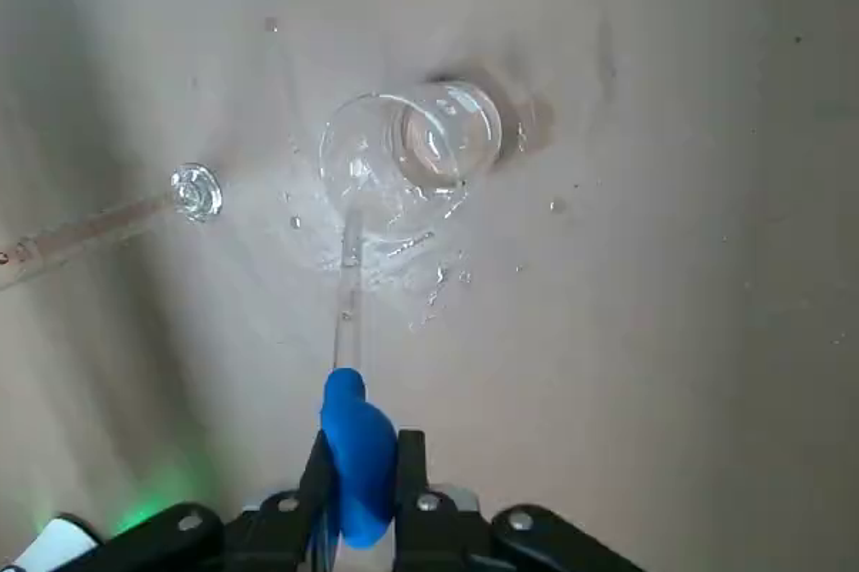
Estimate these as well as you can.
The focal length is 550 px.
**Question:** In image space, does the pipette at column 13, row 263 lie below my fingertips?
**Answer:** No.

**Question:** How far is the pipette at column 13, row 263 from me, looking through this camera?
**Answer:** The pipette at column 13, row 263 sits about 38.4 centimeters away.

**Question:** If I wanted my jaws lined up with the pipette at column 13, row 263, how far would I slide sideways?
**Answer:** Roughly 26.6 centimeters left for the pipette at column 13, row 263.

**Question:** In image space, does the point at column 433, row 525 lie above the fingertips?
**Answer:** No.

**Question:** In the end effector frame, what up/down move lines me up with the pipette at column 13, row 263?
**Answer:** Just 2.7 centimeters up.

